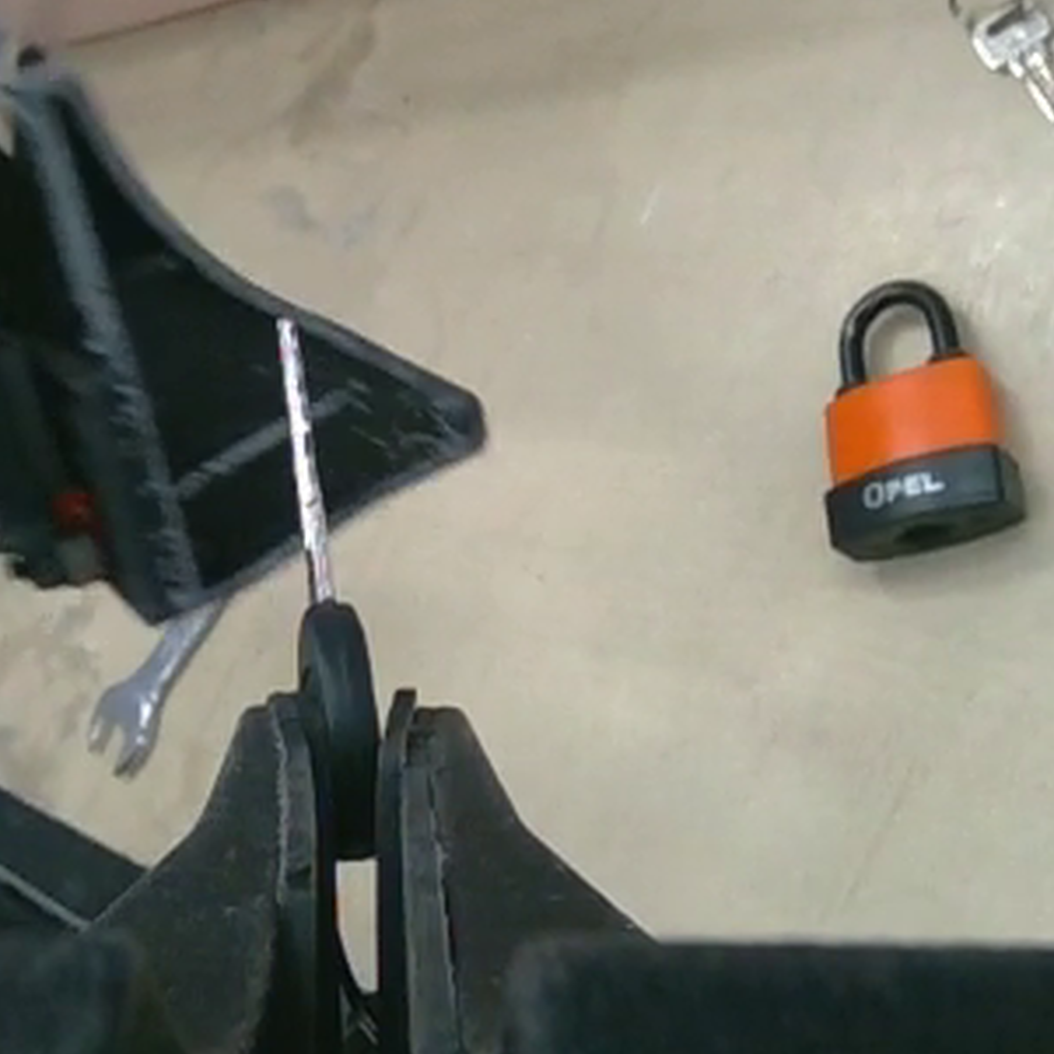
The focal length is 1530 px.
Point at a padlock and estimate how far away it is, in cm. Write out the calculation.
Position in the image: (922, 467)
Edges: (829, 430), (995, 402)
Size in the image = sqrt((995 - 829)^2 + (430 - 402)^2) = 168 px
Physical size: about 4.0 cm
Depth = focal length * physical size / size in the image = 1530 * 4.0 / 168 = 36.4 cm
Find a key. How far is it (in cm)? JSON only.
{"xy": [1013, 29], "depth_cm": 40.9}
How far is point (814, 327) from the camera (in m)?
0.43
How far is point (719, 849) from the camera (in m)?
0.41
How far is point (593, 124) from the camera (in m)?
0.51
